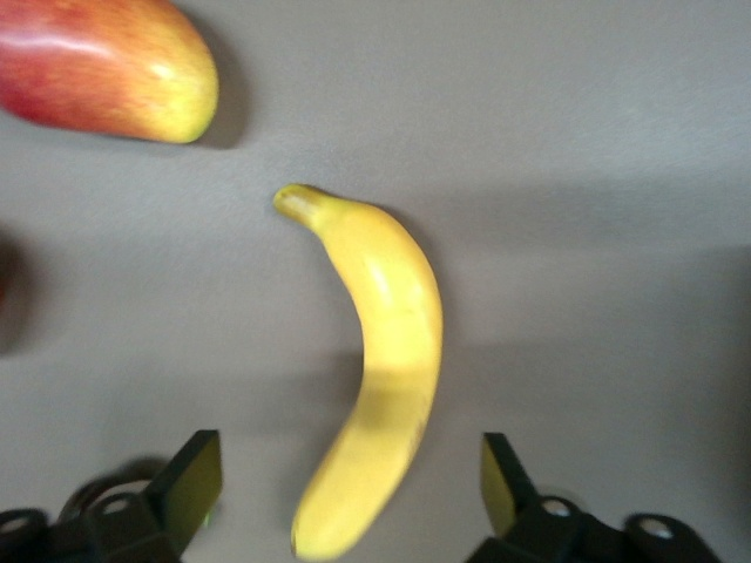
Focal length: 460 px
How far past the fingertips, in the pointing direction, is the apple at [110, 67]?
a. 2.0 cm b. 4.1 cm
a.
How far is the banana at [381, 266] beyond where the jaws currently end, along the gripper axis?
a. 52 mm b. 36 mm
b.
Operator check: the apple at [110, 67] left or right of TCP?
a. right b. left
b.
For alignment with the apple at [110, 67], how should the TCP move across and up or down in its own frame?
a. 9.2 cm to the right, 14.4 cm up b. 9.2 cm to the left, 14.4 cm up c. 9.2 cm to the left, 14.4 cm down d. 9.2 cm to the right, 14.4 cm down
b.
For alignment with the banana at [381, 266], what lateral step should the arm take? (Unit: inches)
0.4 in to the right
